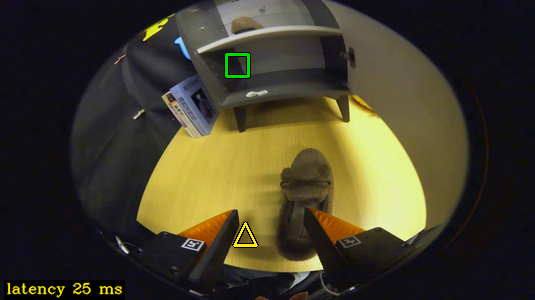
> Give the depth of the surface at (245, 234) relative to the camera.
~0.22 meters.
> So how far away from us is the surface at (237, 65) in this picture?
~0.42 meters.
